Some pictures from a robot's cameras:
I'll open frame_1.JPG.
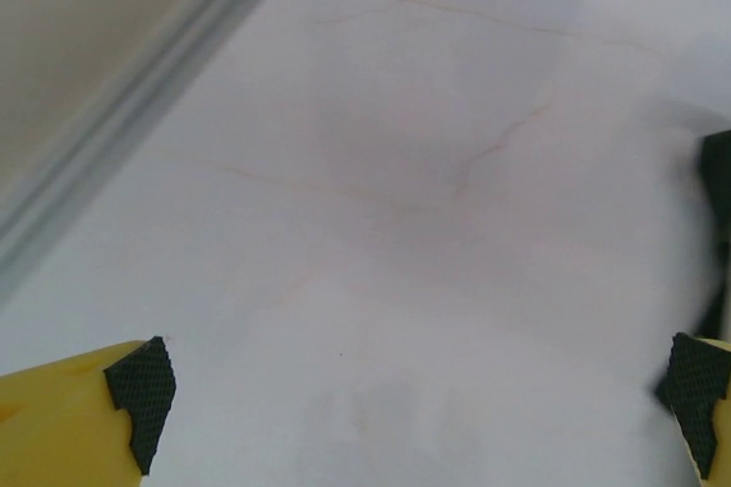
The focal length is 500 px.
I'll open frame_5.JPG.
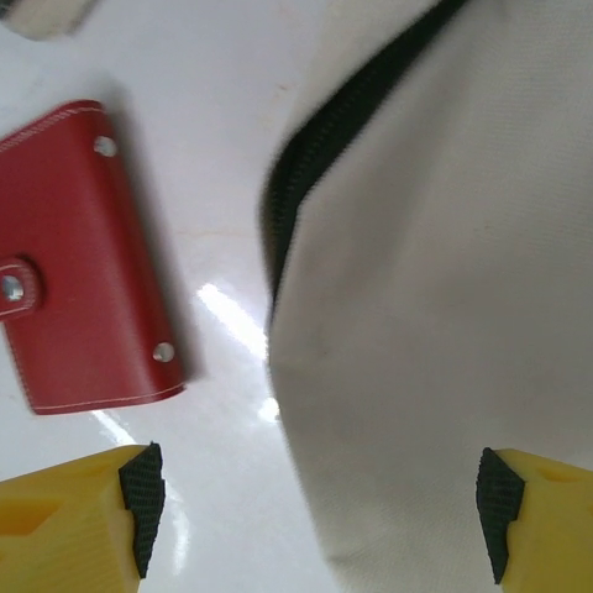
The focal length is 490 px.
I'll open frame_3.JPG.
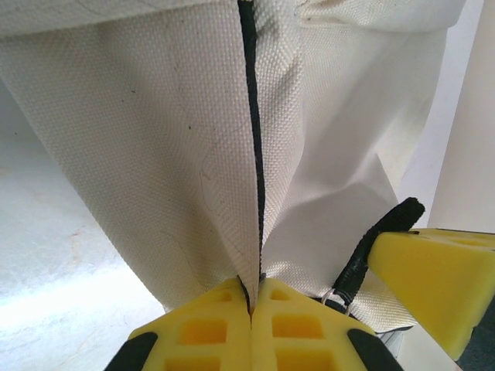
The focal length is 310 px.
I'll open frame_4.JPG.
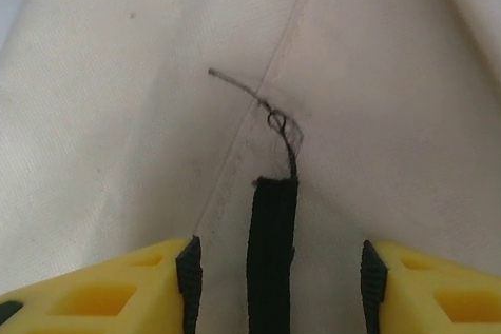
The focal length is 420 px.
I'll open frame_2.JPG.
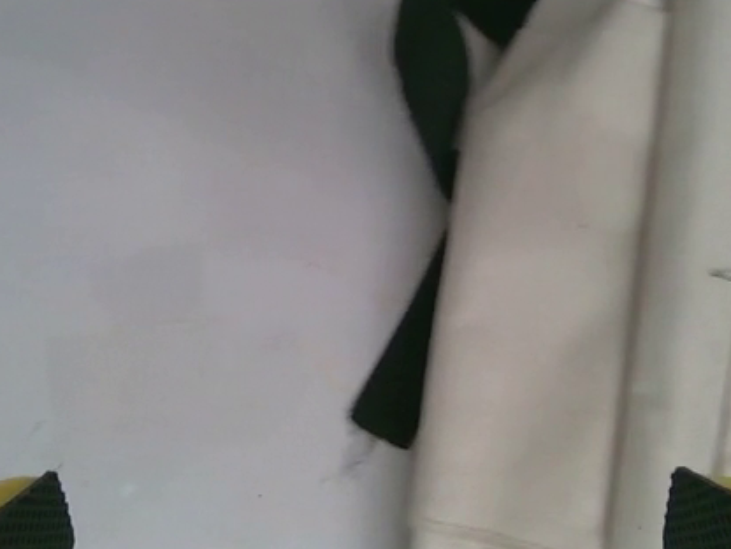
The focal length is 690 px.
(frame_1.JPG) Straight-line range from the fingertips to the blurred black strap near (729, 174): 0.26m.
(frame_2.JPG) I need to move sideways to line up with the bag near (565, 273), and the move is 0.06m to the right.
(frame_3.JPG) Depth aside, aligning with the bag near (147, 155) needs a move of 0.03m to the left and 0.04m up.
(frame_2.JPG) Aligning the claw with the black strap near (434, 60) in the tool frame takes 0.02m to the right and 0.03m up.
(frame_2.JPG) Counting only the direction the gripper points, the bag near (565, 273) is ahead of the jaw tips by 0.11m.
